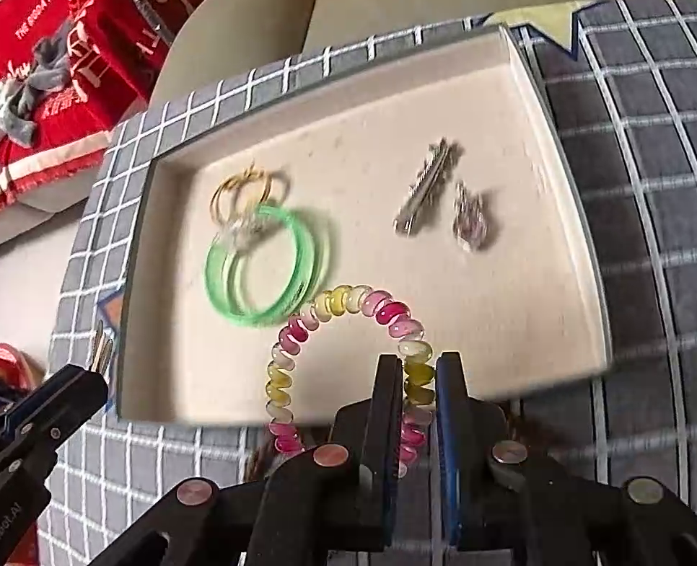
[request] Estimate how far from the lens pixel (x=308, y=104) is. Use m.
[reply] Looks like 0.290 metres.
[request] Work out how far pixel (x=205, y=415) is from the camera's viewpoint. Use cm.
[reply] Roughly 26.7 centimetres from the viewpoint.
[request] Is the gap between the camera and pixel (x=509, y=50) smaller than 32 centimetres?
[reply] Yes.
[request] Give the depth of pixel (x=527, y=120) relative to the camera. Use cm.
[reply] The camera is 23.2 centimetres from pixel (x=527, y=120).
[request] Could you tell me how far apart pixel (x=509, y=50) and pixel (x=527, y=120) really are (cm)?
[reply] Somewhere around 5.2 centimetres.
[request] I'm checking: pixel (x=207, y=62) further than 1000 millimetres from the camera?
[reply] No.
